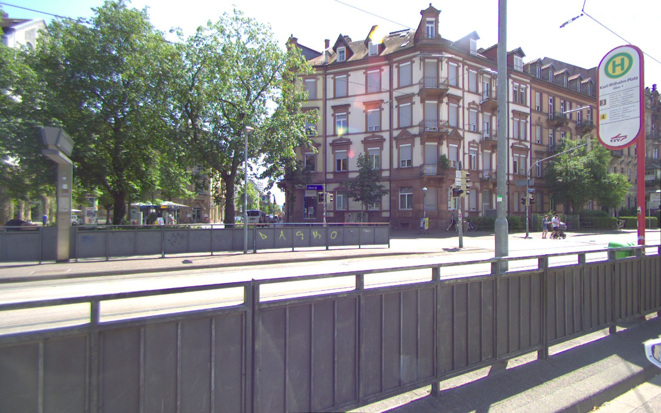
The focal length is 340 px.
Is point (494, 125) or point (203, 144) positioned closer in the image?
point (494, 125)

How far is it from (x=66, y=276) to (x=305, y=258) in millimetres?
5925

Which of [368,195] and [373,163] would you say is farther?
[373,163]

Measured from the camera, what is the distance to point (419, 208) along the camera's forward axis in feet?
98.6

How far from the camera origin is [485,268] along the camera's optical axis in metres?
9.06

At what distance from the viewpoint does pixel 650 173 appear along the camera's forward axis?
49048mm

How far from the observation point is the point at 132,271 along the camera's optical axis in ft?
27.0

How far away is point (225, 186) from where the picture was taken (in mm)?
20517

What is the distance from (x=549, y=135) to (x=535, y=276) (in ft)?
128

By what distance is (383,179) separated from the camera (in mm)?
32180

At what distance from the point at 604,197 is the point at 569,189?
11.0ft

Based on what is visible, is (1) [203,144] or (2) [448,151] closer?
(1) [203,144]

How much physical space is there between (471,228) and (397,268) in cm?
2285

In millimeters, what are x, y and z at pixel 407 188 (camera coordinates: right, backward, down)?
(6760, -31008, -1825)

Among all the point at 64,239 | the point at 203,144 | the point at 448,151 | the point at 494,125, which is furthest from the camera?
the point at 448,151

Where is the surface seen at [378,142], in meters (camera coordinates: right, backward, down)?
(4.32, -32.25, -6.10)

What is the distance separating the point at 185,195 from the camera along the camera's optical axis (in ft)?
169

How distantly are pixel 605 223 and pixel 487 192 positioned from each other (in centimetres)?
1323

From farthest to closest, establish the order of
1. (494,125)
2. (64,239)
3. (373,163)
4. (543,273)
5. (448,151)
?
(373,163)
(448,151)
(64,239)
(543,273)
(494,125)

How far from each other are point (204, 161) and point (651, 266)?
20314mm

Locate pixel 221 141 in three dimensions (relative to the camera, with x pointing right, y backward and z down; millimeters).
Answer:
(-6547, -19962, -3807)

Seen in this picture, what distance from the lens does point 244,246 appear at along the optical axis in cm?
1146

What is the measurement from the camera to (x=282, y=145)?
57.8ft
